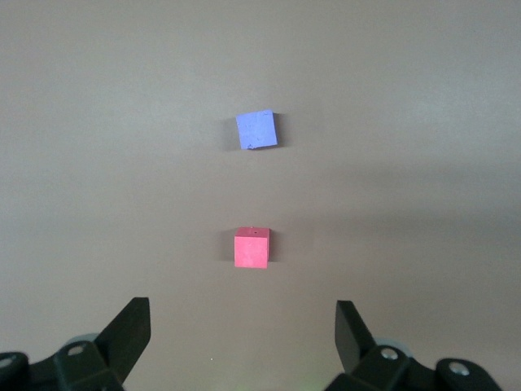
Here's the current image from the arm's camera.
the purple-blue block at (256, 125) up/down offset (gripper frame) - Up: 152 mm.
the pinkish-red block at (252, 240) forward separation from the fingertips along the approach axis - 405 mm.
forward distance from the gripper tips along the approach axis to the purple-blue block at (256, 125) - 382 mm.
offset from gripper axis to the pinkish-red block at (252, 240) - Left: 9 mm, down: 49 mm.
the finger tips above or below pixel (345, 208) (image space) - Below.
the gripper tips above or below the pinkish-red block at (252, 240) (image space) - Below.
